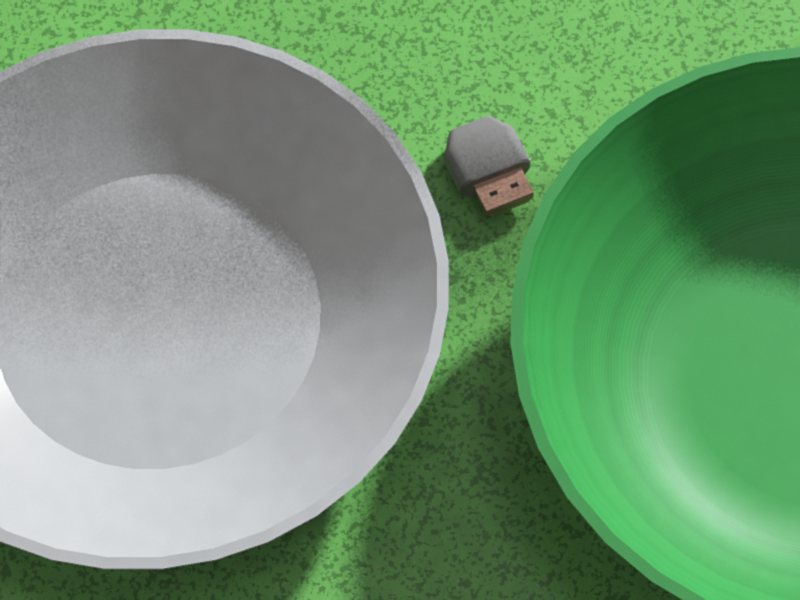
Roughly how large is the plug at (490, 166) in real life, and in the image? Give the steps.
Actual span ≈ 2.7 cm
Endpoints: (467, 123), (512, 208)
Span in the image = √((512 - 467)² + (208 - 123)²) = 96 px
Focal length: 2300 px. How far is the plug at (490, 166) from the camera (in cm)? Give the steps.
Distance from the camera = focal length · actual span / span in the image = 2300 · 2.7 / 96 = 64.7 cm
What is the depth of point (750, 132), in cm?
61.3
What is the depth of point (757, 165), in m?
0.616
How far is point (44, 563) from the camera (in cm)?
58.4
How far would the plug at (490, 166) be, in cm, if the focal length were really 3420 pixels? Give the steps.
Distance from the camera = focal length · actual span / span in the image = 3420 · 2.7 / 96 = 96.2 cm
